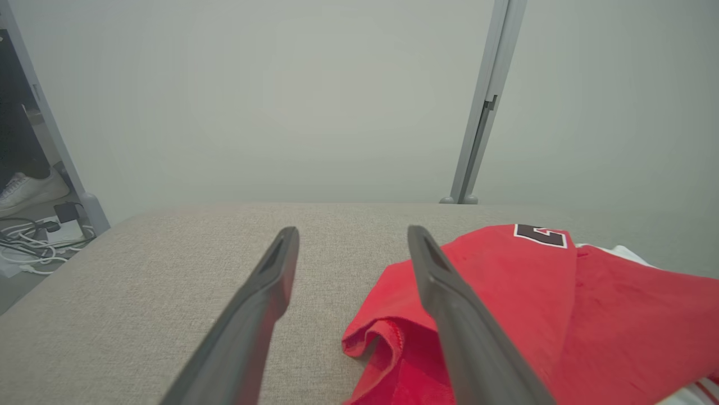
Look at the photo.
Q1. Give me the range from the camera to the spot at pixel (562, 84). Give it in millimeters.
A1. 627mm

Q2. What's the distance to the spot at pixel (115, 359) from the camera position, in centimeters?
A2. 19.8cm

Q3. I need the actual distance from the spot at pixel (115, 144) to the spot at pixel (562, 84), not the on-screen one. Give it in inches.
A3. 41.5in

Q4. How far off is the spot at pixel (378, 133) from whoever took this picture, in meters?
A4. 0.660m

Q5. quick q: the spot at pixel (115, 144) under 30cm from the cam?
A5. no

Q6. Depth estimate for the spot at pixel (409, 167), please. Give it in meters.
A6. 0.709m

